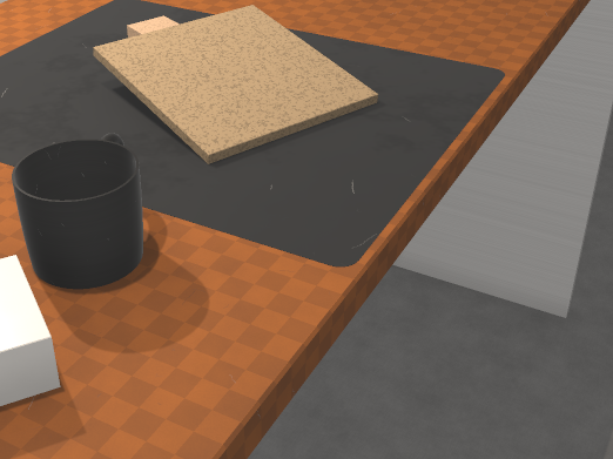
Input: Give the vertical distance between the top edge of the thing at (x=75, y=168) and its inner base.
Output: approximately 61 millimeters
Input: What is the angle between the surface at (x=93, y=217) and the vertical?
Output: approximately 1°
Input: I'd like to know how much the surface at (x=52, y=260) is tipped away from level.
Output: approximately 87°
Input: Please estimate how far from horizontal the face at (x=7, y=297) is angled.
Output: approximately 0°
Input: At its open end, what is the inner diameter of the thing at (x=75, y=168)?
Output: approximately 74 millimeters
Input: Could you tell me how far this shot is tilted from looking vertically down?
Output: approximately 56°
